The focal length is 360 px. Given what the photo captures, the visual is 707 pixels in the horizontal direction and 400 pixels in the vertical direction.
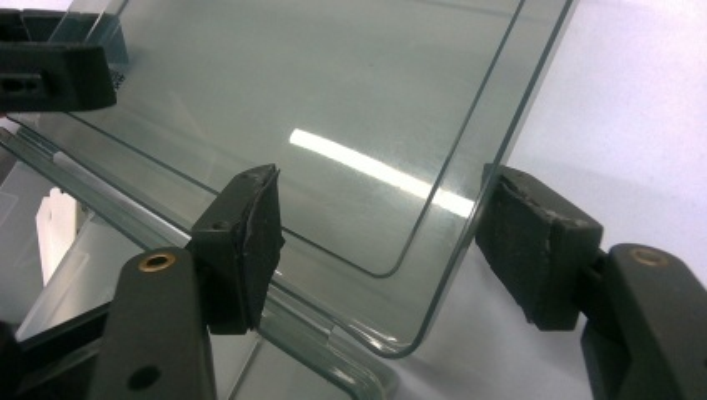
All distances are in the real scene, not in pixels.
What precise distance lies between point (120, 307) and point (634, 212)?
0.403 feet

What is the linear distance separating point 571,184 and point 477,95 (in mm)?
41

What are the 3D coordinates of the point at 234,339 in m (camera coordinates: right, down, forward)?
(-0.040, 0.047, 0.122)

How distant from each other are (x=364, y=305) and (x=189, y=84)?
0.136 m

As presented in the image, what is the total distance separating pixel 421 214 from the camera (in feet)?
0.382

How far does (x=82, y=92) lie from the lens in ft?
0.446

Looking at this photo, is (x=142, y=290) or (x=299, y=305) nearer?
(x=142, y=290)

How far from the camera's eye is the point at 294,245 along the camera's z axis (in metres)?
0.128

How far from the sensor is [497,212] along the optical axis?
88mm

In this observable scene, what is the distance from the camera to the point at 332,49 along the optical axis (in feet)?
0.494

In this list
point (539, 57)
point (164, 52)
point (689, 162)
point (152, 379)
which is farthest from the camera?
point (164, 52)

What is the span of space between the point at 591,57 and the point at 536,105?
2.3 centimetres

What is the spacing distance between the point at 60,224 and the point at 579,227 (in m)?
0.161

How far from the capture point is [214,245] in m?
0.075

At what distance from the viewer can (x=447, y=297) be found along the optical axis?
10.8 cm

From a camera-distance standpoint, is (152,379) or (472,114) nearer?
(152,379)

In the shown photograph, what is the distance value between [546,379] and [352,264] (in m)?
0.062

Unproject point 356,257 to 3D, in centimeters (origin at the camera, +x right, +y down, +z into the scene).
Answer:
(0.1, 1.9, 11.9)

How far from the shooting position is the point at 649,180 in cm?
9.9

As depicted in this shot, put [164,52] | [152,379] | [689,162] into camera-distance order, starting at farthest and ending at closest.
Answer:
[164,52], [689,162], [152,379]

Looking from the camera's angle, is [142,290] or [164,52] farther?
[164,52]

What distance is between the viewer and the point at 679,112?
0.101m

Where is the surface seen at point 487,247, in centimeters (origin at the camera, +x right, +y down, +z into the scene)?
(3.6, 1.2, 9.6)
